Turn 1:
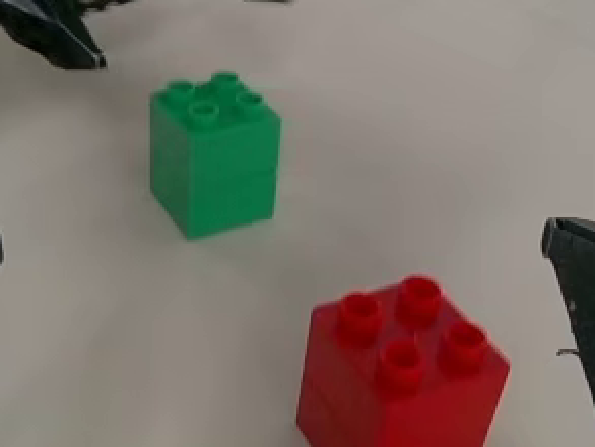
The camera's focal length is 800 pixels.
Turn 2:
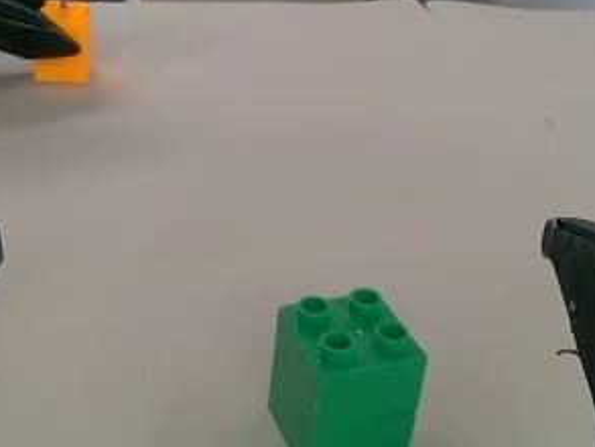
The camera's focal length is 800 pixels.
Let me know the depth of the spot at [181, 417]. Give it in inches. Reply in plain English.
The camera sees the spot at [181, 417] at a depth of 9.7 inches.
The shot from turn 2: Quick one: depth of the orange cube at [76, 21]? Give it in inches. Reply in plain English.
The z-distance from the camera to the orange cube at [76, 21] is 18.0 inches.
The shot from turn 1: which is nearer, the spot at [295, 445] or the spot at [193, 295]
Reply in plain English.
The nearer to the camera, of the spot at [295, 445] and the spot at [193, 295], is the spot at [295, 445].
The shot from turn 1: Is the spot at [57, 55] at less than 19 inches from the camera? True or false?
True.
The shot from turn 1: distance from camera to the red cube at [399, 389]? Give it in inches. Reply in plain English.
The red cube at [399, 389] appears at a camera distance of 6.4 inches.
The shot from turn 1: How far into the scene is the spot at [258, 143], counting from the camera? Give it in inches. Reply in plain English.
Judging by eye, the spot at [258, 143] is 9.9 inches from the camera.
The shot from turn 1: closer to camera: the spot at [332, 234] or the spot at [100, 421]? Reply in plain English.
Of the two, the spot at [332, 234] and the spot at [100, 421], the one nearest the camera is the spot at [100, 421].
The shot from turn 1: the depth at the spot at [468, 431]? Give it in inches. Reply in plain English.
The picture puts the spot at [468, 431] at a depth of 7.1 inches.
